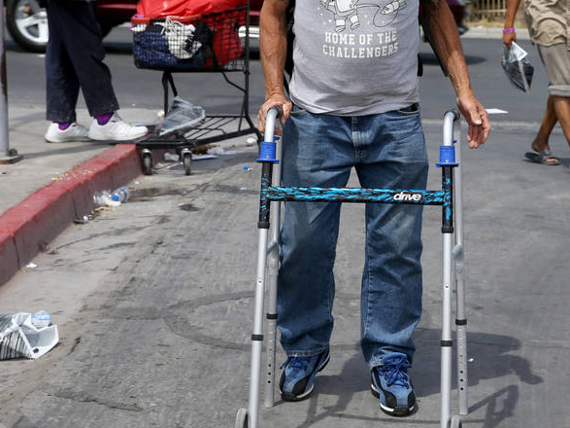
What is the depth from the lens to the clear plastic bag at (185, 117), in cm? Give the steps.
Opposite edges: (163, 116), (205, 116)
Actual size parallel to the image plane ≈ 29.2 cm
Size in pixels = 205 - 163 = 42 px
Focal length ≈ 1300 px
Distance = focal length * actual size / size in pixels = 1300 * 29.2 / 42 = 903.8 cm
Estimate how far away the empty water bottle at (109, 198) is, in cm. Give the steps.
Opposite edges: (94, 202), (129, 194)
Actual size parallel to the image plane ≈ 21.3 cm
Size in pixels = sqrt((129 - 94)^2 + (202 - 194)^2) = 36 px
Distance = focal length * actual size / size in pixels = 1300 * 21.3 / 36 = 769.2 cm
